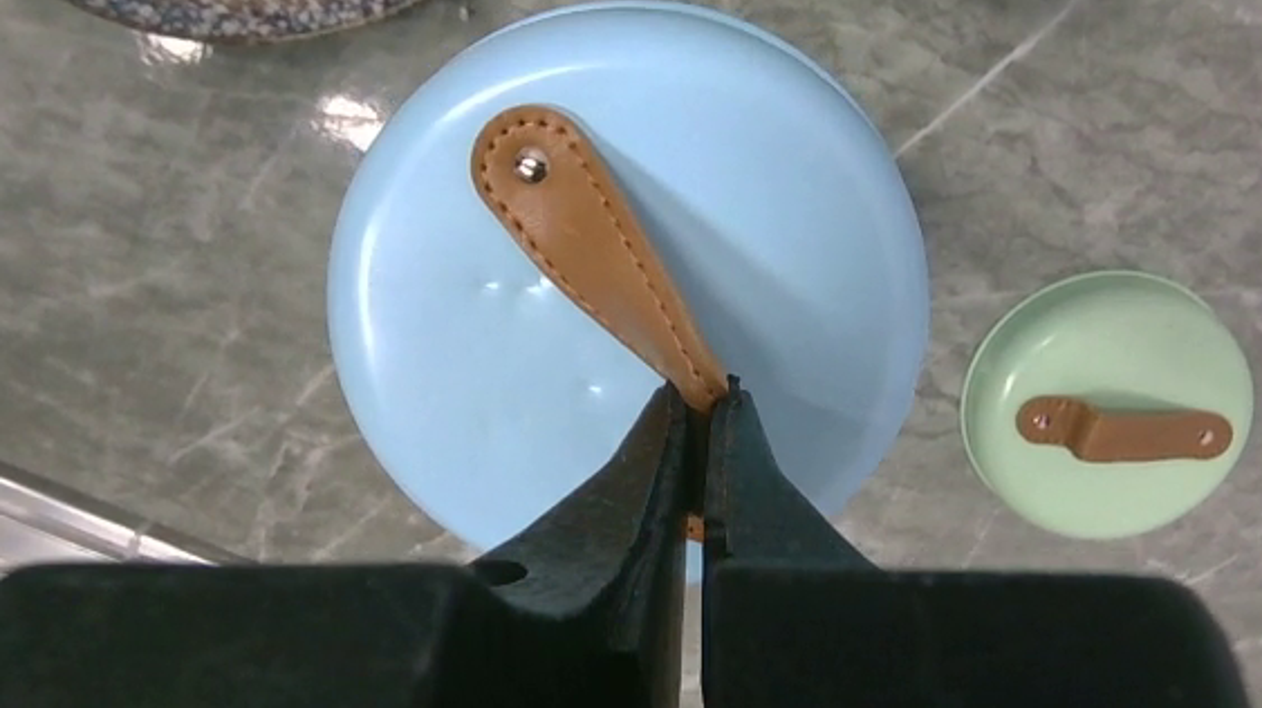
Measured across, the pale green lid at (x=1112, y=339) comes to 10.3 centimeters.
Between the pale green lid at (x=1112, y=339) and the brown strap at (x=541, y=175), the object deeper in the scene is the pale green lid.
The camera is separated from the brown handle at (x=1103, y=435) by 31.6 centimeters.
